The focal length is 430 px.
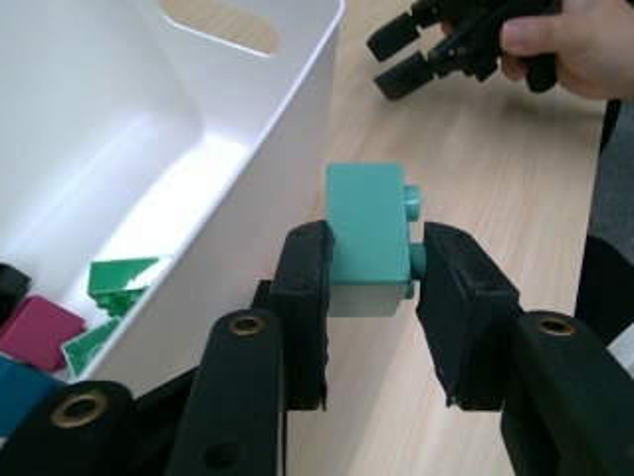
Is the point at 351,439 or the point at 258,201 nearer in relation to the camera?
the point at 258,201

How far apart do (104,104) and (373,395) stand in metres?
0.272

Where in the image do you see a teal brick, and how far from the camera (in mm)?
[369,238], 107 mm

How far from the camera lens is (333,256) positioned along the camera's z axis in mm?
104

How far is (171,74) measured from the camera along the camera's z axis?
0.314 metres

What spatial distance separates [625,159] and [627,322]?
1.079 metres

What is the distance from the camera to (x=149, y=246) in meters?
0.293

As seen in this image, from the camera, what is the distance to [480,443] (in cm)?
24.2

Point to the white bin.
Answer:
[292,149]

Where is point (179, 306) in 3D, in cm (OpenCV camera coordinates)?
(-4.7, 2.3, 14.9)

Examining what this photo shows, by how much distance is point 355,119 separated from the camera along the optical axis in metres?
0.367

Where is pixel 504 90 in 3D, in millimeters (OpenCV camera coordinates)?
(176, -139, 395)

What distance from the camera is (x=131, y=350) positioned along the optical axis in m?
0.128

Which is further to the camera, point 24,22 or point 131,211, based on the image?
point 131,211

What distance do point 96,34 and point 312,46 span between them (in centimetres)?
14.5

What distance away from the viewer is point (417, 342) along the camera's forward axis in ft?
0.891

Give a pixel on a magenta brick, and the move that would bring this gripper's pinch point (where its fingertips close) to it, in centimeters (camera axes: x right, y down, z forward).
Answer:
(38, 332), offset (-16.6, 4.3, 12.7)

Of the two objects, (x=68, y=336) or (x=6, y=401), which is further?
(x=68, y=336)

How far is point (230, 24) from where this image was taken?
1.387ft

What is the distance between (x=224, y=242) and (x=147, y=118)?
0.218 metres
